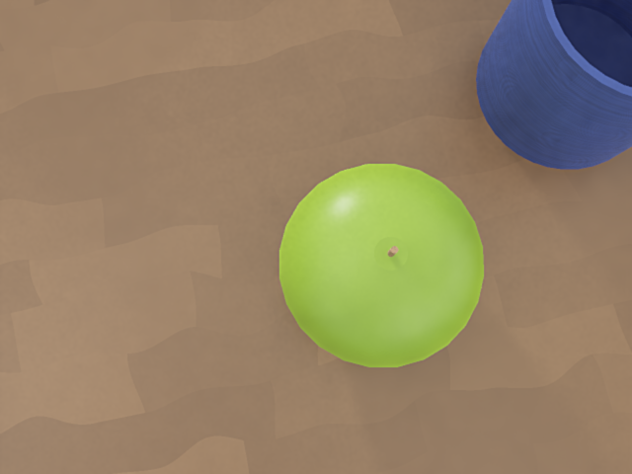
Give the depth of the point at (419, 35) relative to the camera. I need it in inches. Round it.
approximately 12 inches
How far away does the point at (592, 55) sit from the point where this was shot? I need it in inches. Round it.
approximately 12 inches
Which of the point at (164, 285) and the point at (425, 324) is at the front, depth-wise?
the point at (425, 324)
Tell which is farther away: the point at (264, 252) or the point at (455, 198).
the point at (264, 252)
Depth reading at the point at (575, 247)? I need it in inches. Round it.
approximately 12 inches
